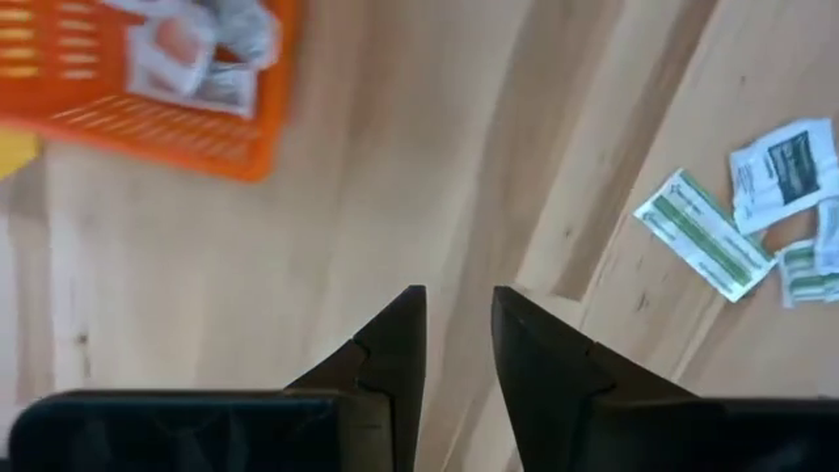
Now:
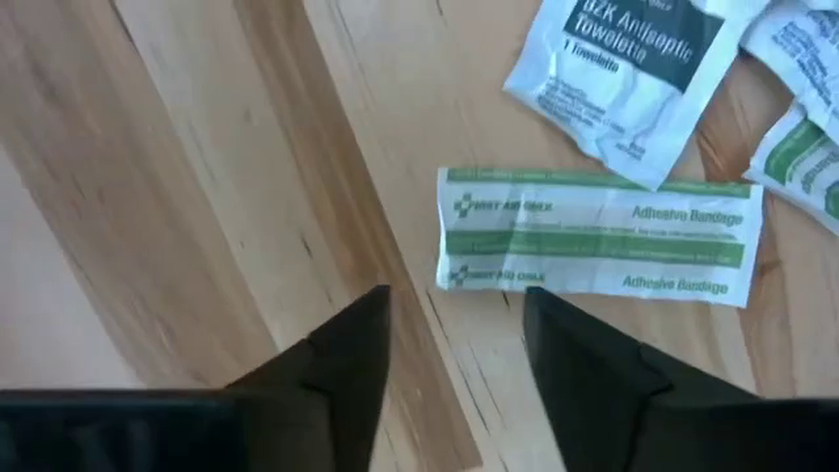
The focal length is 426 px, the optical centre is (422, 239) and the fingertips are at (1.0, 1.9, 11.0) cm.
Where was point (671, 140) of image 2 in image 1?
[764, 220]
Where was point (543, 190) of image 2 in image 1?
[703, 204]
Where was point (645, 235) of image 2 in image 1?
[722, 250]
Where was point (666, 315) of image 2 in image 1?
[698, 288]
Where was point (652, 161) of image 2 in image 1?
[750, 222]
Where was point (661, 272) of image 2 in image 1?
[716, 269]
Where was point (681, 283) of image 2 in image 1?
[717, 278]
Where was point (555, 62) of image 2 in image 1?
[754, 159]
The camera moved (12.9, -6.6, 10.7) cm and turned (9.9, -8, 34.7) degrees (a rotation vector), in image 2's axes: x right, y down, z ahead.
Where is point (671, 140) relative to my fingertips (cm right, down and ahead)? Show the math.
Same point in image 1: (764, 220)
Lens distortion: small
Without the rotation = (764, 220) rotated by (-9.9, 8, -34.7) degrees = (796, 64)
Shift in x = 796 - 671 = 125 px
Pixels from centre = 796 - 422 = 374 px
Depth = (focal length * move right - pixels from centre * move ahead) / shift = (426 * 12.9 - 374 * 10.7) / 125 = (5495.4 - 4001.8) / 125 = 1493.6 / 125 = 11.9 cm
Right of the camera = (x - centre x) * depth / focal length = (671 - 422) * 11.9 / 426 = 7.0 cm
Down from the camera = (y - centre y) * depth / focal length = (140 - 239) * 11.9 / 426 = -2.8 cm
From the fingertips = (right, down, depth) - fingertips = (7.0, -2.8, 11.9) - (1.0, 1.9, 11.0) = (6.0, -4.7, 0.9) cm
If I closed now, would that point be between the fingertips? no
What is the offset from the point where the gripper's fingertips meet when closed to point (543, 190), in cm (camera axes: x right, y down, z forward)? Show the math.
Same point in image 1: (703, 204)
Lens distortion: small
Without the rotation = (703, 204) rotated by (-9.9, 8, -34.7) degrees = (726, 91)
Shift in x = 726 - 543 = 183 px
Pixels from centre = 726 - 422 = 304 px
Depth = (focal length * move right - pixels from centre * move ahead) / shift = (426 * 12.9 - 304 * 10.7) / 183 = (5495.4 - 3252.8) / 183 = 2242.6 / 183 = 12.3 cm
Right of the camera = (x - centre x) * depth / focal length = (543 - 422) * 12.3 / 426 = 3.5 cm
Down from the camera = (y - centre y) * depth / focal length = (190 - 239) * 12.3 / 426 = -1.4 cm
From the fingertips = (right, down, depth) - fingertips = (3.5, -1.4, 12.3) - (1.0, 1.9, 11.0) = (2.5, -3.3, 1.3) cm
If I closed now, would that point be between the fingertips? no
